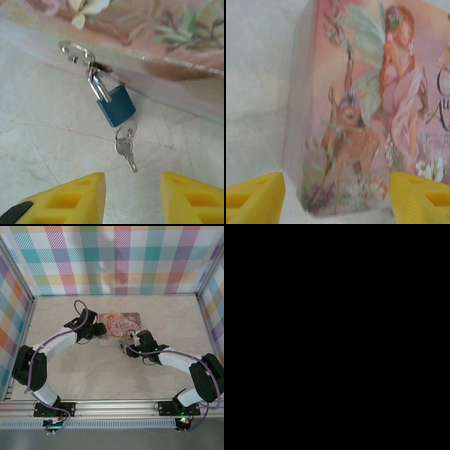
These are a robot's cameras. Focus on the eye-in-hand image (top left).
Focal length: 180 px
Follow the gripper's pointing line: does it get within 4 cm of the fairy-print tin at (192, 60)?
no
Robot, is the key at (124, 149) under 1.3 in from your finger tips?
no
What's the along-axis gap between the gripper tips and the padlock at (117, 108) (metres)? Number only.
0.059
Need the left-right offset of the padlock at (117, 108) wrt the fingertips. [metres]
left 0.011
